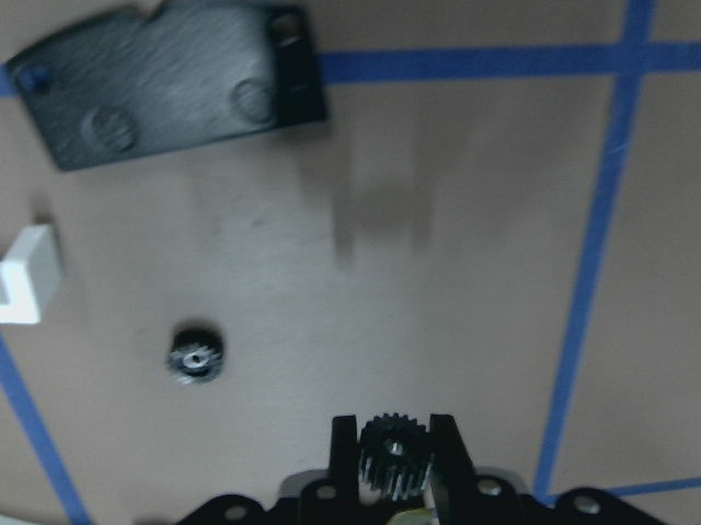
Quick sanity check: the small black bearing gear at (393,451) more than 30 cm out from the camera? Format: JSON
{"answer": false}
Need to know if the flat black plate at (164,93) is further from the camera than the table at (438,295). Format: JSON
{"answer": false}
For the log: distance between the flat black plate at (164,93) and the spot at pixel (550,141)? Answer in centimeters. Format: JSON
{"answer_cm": 13.1}
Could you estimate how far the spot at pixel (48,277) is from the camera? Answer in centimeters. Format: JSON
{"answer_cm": 17.5}
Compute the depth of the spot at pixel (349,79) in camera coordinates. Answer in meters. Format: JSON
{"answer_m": 0.165}
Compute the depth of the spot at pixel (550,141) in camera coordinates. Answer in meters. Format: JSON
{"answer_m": 0.183}
